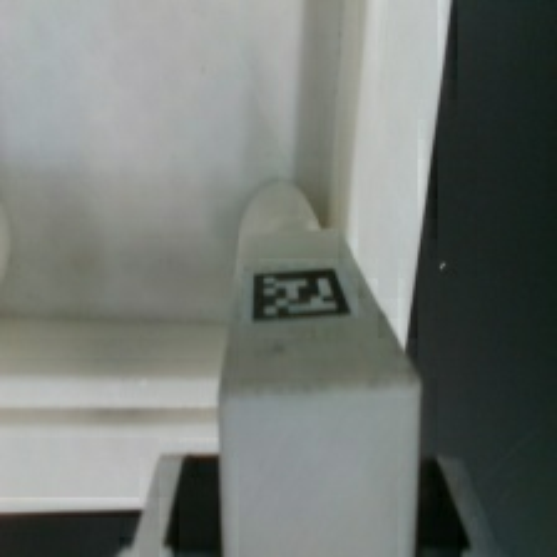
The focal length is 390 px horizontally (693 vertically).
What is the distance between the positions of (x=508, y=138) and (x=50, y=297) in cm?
18.5

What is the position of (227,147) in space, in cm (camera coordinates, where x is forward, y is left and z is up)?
(14.5, 2.0, 2.6)

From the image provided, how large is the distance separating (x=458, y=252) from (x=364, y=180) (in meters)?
0.068

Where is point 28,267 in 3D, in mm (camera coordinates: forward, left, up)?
(144, 92, 1)

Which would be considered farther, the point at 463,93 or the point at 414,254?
the point at 463,93

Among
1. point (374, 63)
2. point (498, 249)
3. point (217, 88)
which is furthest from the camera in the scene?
point (498, 249)

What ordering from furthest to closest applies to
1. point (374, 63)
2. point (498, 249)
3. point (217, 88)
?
point (498, 249)
point (217, 88)
point (374, 63)

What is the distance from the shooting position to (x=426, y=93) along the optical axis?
12.4 centimetres

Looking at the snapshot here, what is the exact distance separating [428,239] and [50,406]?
14.8 cm

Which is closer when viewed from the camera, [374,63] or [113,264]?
[374,63]

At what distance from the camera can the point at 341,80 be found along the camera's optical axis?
140 mm

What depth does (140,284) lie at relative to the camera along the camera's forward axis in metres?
0.151

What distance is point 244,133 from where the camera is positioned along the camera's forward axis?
145 mm

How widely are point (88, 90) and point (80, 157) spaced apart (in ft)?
0.045

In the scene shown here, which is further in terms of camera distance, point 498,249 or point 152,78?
point 498,249

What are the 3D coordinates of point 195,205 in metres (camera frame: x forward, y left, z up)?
(0.148, 0.033, 0.015)

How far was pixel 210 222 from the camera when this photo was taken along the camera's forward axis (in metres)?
0.150

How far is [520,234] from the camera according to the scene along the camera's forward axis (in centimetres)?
17.5

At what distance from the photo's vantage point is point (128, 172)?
14.2cm

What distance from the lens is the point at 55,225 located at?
0.466 feet

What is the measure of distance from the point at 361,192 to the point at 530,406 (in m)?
0.131

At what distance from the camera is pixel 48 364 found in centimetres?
13.3
